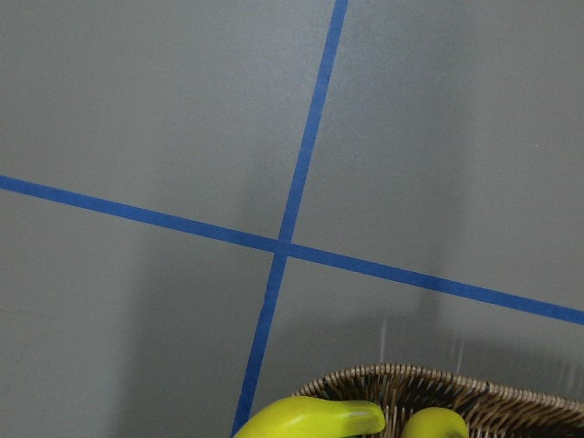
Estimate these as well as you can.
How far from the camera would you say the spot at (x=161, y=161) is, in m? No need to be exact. 0.33m.
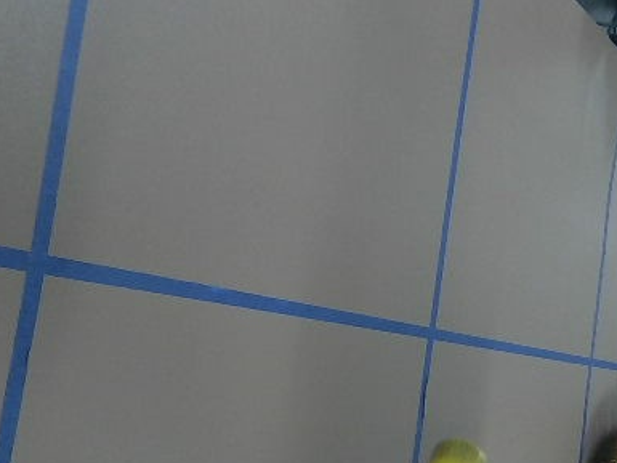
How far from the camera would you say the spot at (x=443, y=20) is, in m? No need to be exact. 0.65m.
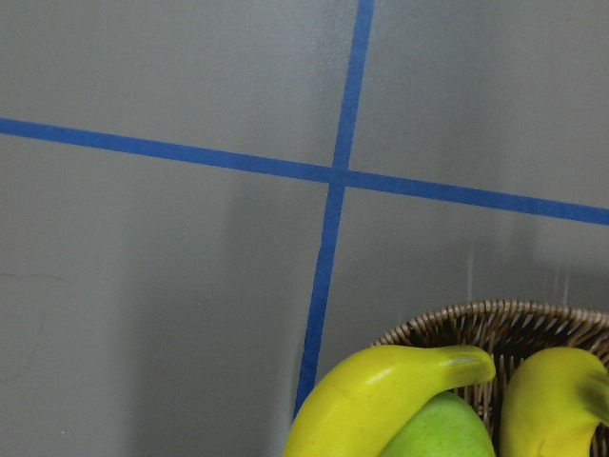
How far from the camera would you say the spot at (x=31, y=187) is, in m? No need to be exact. 0.27m.
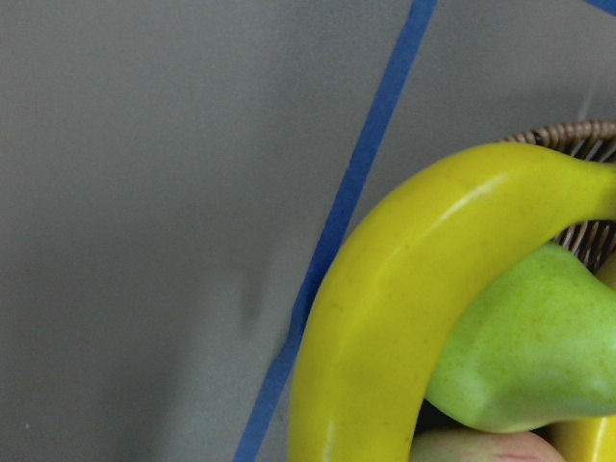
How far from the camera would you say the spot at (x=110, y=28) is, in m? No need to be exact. 0.18m.
